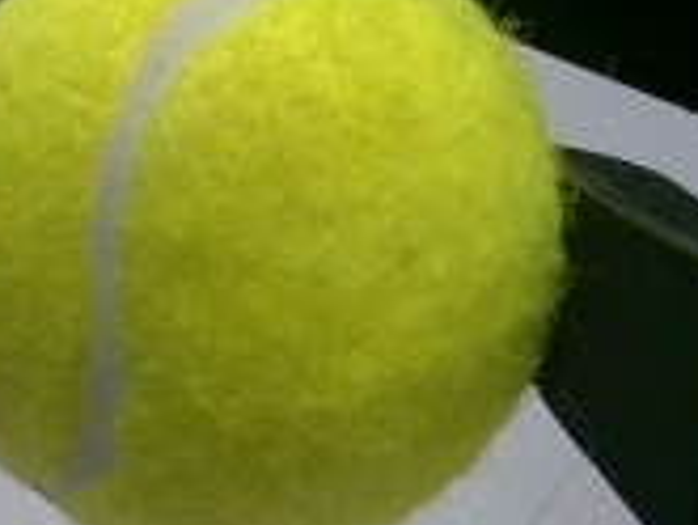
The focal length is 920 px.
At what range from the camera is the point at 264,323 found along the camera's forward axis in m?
0.08

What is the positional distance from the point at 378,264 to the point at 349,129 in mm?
12

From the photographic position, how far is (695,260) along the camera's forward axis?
0.09m

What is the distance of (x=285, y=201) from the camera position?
77mm

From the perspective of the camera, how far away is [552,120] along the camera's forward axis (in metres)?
0.55

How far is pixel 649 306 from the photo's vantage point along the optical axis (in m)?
0.09

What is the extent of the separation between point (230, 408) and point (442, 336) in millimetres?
20

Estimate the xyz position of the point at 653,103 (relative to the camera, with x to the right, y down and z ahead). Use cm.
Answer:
(17.0, -9.0, 57.3)

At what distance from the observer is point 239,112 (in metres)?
0.07

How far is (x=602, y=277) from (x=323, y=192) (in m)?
0.04

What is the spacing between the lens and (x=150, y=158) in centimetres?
7.4

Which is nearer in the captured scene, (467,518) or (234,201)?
(234,201)

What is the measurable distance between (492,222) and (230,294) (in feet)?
0.09

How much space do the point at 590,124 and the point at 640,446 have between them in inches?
18.64

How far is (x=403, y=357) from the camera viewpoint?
8.4cm

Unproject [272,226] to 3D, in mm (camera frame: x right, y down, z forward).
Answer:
(-7, -3, 77)

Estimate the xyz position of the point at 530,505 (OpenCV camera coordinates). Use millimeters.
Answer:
(64, 89, 353)

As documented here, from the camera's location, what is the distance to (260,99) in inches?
2.99
